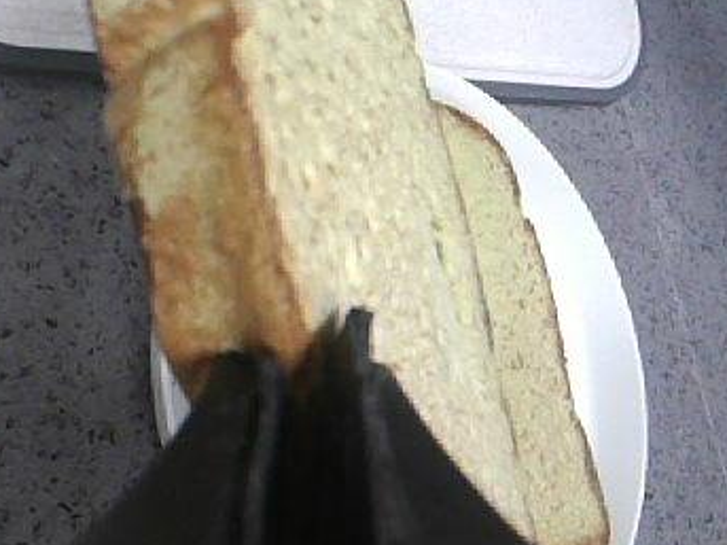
nearer the camera? pixel (x=507, y=217) or pixel (x=391, y=26) -> Pixel (x=391, y=26)
Let me know the depth of pixel (x=583, y=107). Roughly is fine. -> ~41 centimetres
Which is nearer in depth, pixel (x=666, y=124) or pixel (x=285, y=370)? -> Pixel (x=285, y=370)
